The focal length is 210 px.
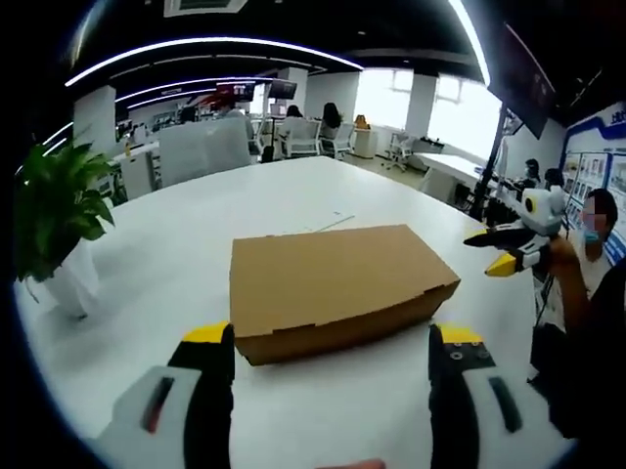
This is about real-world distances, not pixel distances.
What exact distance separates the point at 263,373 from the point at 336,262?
6.89 inches

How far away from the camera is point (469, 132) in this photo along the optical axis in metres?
3.353

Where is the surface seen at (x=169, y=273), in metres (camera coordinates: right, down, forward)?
(-0.305, 0.068, 0.307)

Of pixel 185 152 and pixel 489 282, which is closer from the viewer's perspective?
pixel 489 282

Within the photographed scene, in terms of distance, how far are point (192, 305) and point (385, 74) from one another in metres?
6.095

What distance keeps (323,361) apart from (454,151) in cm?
503.8

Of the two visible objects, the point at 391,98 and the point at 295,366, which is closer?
the point at 295,366

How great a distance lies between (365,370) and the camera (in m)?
0.226

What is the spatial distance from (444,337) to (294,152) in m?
3.049

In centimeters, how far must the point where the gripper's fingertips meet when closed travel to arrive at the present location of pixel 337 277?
11.5

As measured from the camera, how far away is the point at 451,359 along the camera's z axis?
6.6cm

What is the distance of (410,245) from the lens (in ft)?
1.014

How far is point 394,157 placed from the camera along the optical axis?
4459mm

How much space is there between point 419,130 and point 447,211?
15.067 ft

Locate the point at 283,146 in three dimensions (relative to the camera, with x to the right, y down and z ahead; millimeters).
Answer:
(-680, -1401, 2871)

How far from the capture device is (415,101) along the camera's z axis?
3.899m

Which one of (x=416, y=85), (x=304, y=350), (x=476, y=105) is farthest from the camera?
(x=416, y=85)

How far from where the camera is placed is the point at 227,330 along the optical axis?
0.096 metres

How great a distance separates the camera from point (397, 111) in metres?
4.308

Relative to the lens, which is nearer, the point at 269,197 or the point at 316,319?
the point at 316,319

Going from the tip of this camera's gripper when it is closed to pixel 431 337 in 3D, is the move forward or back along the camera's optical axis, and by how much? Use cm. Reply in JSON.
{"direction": "back", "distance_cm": 3.0}

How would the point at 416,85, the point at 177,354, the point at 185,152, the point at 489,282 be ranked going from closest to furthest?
the point at 177,354, the point at 489,282, the point at 185,152, the point at 416,85

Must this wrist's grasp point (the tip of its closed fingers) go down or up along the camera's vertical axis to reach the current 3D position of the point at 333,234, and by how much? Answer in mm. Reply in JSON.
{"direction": "up", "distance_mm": 56}

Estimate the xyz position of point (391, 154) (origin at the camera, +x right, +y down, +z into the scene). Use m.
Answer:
(1.526, -1.977, 4.460)

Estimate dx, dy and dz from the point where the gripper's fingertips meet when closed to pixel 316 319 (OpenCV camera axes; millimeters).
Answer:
(-8, 28, 64)

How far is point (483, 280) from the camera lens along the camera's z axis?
391 mm

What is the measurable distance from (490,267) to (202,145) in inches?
42.66
